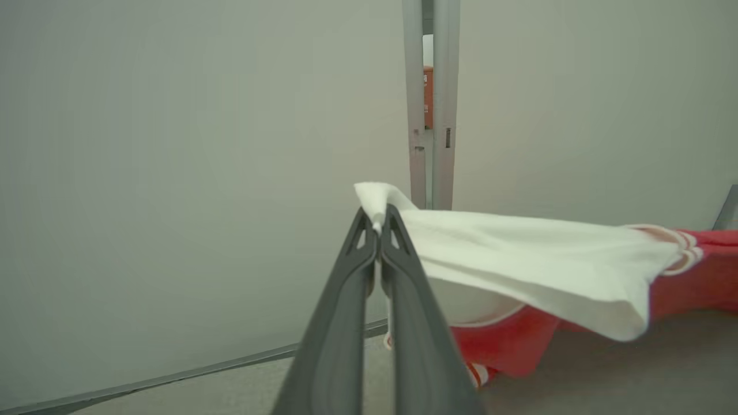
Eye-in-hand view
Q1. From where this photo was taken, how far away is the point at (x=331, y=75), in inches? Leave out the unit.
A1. 16.6

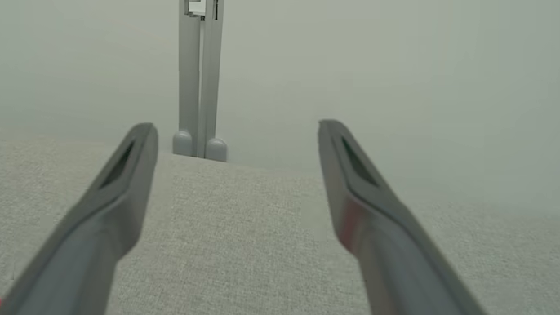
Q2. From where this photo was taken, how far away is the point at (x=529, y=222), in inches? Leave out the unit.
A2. 17.7

